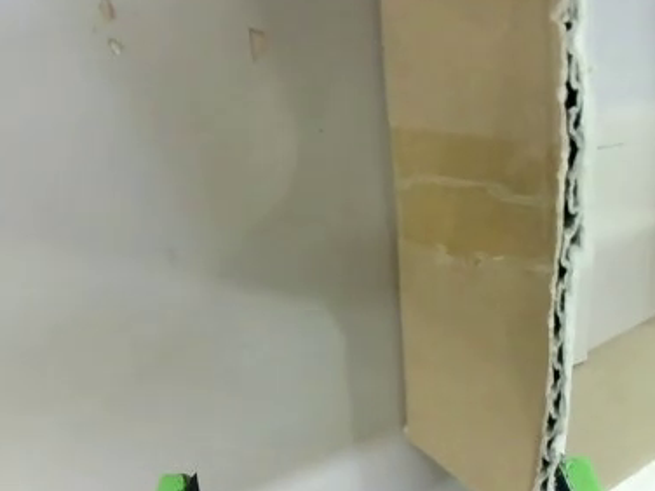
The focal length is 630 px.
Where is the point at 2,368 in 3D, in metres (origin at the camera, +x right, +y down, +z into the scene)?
(-0.121, 0.044, 0.210)

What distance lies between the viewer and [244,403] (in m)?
0.262

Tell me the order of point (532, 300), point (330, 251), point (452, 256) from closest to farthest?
point (532, 300) < point (452, 256) < point (330, 251)

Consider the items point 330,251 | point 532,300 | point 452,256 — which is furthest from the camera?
point 330,251

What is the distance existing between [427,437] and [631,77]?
0.780 ft

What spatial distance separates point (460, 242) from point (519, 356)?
4.4cm

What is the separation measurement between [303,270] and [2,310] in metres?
0.122

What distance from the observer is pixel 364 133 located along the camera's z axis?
0.860 ft

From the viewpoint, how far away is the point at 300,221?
0.257 m

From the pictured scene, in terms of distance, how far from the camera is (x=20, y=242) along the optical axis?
8.10 inches

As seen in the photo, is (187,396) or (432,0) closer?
(432,0)

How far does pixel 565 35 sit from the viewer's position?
4.69 inches

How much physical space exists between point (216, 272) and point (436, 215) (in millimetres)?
87

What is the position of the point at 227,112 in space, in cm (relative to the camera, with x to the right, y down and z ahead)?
(-3.7, -5.0, 23.3)

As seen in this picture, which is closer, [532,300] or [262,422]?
[532,300]

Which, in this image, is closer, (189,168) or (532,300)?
(532,300)

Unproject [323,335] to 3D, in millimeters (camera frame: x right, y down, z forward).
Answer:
(-2, 39, 274)

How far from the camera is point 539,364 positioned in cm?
18.3

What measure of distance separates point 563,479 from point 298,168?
16.5cm

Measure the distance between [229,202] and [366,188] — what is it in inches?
2.43

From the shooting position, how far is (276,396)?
26.9cm

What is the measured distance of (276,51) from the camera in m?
0.236

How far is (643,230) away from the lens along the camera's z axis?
14.55 inches
